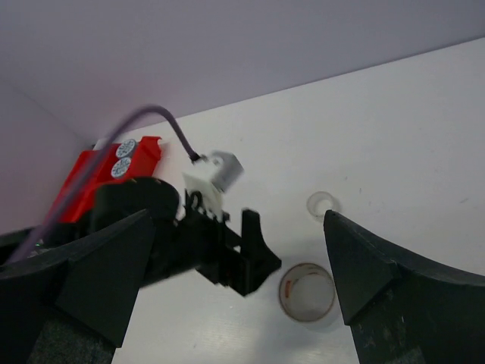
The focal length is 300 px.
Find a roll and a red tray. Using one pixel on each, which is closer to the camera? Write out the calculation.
Roll: at (307, 292), depth ≈ 45.5 cm
Red tray: at (142, 161), depth ≈ 74.9 cm
Comparison: 45.5 < 74.9
Closer to the camera: roll
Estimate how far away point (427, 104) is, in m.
0.555
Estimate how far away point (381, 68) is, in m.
0.656
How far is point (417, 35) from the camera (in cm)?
60.5
